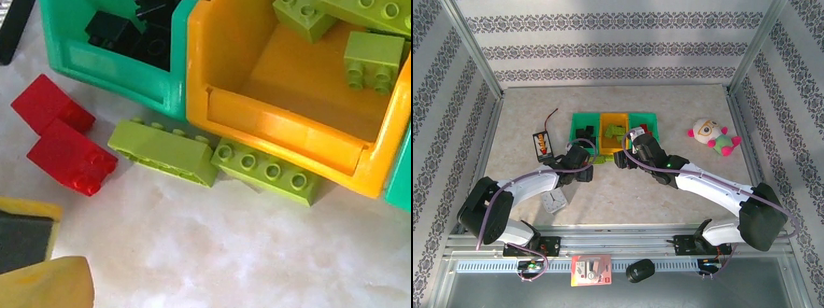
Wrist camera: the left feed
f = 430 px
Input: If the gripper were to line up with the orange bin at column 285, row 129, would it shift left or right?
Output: Right.
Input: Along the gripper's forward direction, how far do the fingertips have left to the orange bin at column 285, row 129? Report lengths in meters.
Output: 0.132 m.
